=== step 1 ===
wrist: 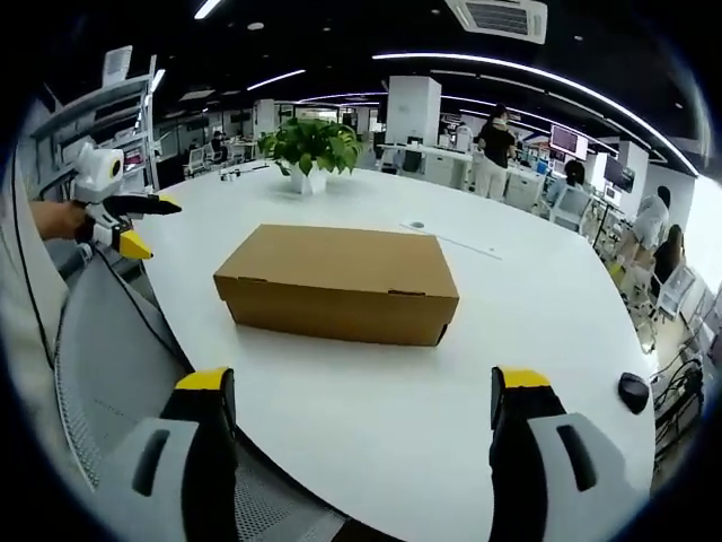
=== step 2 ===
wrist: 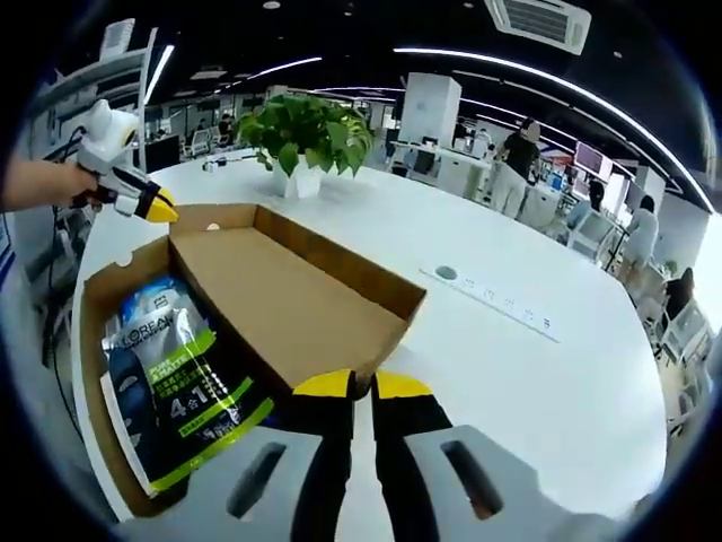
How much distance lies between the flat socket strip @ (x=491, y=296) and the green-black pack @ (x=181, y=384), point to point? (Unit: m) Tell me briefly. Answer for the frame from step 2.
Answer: 0.43 m or so.
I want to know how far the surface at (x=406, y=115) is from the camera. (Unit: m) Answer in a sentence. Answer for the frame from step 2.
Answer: I'd estimate 4.60 m.
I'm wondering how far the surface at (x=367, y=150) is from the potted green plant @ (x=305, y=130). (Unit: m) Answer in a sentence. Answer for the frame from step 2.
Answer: I'd say 0.19 m.
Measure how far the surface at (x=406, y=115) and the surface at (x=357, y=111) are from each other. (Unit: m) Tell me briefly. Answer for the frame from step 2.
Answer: Around 5.22 m.
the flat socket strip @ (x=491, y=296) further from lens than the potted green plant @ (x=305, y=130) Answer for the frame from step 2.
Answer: No
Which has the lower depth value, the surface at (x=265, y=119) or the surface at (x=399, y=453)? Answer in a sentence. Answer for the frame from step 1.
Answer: The surface at (x=399, y=453) is nearer.
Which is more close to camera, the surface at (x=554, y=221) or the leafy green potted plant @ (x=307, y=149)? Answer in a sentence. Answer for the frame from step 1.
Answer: It looks like the leafy green potted plant @ (x=307, y=149) is nearer.
